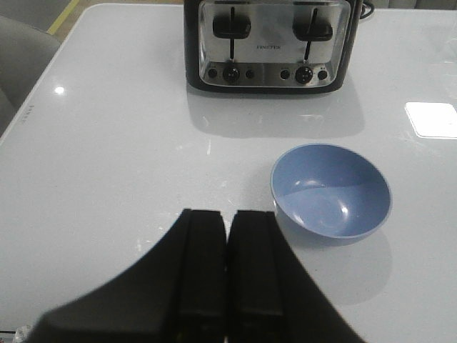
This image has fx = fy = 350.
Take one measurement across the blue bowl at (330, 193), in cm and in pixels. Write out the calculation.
Real size ≈ 13.2 cm
Edges: (270, 177), (390, 206)
Size in the image = √((390 − 270)² + (206 − 177)²) = 123 px
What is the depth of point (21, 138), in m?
0.522
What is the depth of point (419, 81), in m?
0.623
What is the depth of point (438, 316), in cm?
35.3
